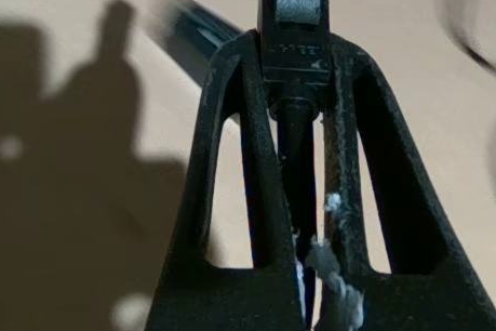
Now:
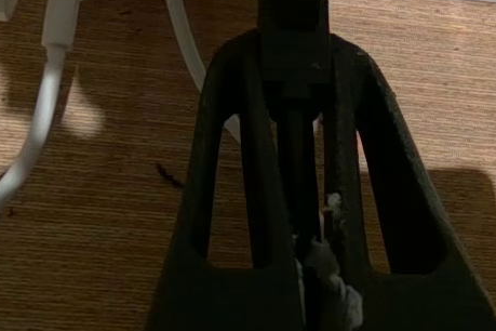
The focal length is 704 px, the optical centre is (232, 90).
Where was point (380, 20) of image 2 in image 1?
out of view
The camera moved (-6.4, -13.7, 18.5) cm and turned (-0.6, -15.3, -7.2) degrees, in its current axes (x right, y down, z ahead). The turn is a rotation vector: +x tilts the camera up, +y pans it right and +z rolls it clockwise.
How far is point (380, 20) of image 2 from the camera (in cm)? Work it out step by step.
In image 1: out of view, so can't triangulate
Depth ~ 15.7 cm
